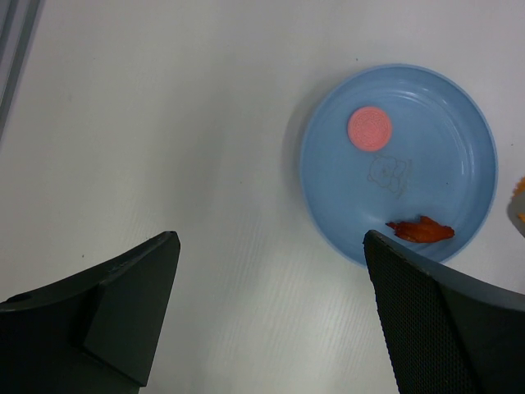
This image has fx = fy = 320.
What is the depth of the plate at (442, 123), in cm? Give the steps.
Real span ≈ 19.7 cm
Edges: (299, 170), (496, 158)
Span in pixels = √((496 - 299)² + (170 - 158)²) = 197 px
Distance = focal length · real span / span in pixels = 320 · 19.7 / 197 = 32.0 cm
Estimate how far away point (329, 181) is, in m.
0.318
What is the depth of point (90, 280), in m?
0.092
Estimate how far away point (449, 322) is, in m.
0.074
